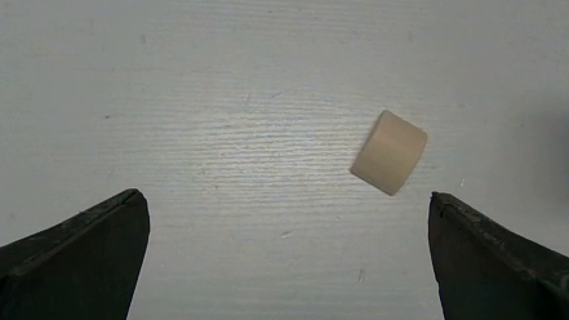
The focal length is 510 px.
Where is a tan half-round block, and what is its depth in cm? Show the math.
Pixel: (389, 155)
Endpoints: (372, 185), (407, 123)
Size in pixels = √((407 − 372)² + (185 − 123)²) = 71 px
True size ≈ 4.1 cm
Distance = focal length × true size / size in pixels = 510 × 4.1 / 71 = 29.5 cm
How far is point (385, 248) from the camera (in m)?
0.29
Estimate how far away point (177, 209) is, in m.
0.29
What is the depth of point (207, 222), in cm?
28.8
